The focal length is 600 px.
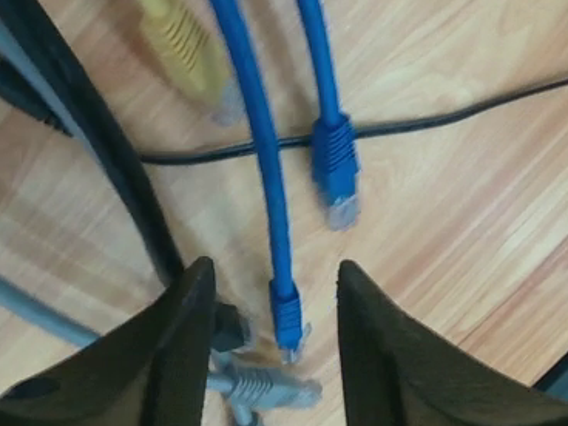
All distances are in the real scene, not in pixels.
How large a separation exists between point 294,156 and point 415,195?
5.3 centimetres

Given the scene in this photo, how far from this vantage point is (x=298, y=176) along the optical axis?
0.20 m

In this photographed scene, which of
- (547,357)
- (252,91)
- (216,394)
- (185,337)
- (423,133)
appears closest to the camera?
(185,337)

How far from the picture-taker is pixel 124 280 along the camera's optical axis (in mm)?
190

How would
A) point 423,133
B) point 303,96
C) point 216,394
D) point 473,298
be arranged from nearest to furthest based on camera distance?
point 303,96
point 423,133
point 216,394
point 473,298

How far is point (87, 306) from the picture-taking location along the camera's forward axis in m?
0.19

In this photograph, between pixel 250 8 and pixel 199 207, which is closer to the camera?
pixel 250 8

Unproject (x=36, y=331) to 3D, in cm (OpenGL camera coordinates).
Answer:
(-7.7, -3.7, -18.7)

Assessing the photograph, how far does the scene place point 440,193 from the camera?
22.2 cm

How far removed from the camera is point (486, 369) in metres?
0.08

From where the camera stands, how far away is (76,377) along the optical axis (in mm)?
75

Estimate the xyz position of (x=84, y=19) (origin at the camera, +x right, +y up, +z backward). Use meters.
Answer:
(-0.050, 0.049, -0.148)

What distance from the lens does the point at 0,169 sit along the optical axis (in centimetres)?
15.9

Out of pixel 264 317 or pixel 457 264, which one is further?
pixel 457 264

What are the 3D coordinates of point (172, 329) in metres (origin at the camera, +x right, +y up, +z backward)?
(-0.018, -0.018, -0.096)

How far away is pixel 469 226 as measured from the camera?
23.5cm

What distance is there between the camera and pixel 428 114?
0.20 m

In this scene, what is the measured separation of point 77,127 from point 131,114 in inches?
0.88

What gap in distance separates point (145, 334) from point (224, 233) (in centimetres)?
10.3

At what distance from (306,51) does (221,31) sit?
37mm

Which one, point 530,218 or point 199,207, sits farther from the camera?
point 530,218

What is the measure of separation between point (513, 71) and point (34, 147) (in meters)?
0.16

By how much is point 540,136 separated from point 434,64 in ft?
0.20
